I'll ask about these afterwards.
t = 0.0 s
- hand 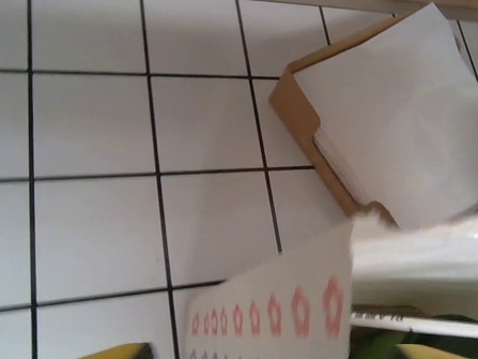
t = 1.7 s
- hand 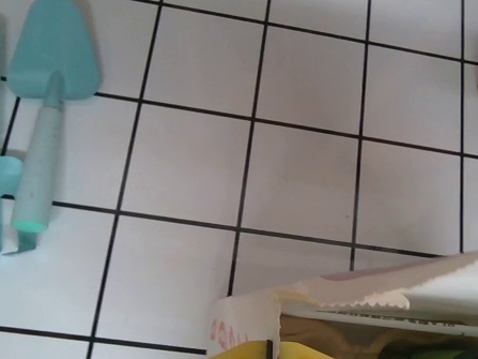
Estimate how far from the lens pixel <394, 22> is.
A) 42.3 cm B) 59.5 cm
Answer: A
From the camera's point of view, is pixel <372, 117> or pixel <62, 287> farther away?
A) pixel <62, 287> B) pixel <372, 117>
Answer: B
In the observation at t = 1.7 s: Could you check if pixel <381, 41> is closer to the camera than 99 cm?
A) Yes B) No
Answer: A
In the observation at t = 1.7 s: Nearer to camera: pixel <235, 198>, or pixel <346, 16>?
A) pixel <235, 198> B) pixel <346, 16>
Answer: A
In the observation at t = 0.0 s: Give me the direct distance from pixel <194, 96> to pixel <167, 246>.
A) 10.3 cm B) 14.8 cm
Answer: B
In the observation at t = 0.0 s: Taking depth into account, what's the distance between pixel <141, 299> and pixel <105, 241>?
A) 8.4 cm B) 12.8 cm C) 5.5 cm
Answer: C
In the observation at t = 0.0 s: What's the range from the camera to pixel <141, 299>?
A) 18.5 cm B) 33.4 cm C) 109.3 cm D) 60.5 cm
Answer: B
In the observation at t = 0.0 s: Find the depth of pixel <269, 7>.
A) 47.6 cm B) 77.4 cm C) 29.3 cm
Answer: A
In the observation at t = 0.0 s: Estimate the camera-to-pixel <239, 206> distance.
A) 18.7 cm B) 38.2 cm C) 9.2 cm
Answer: B
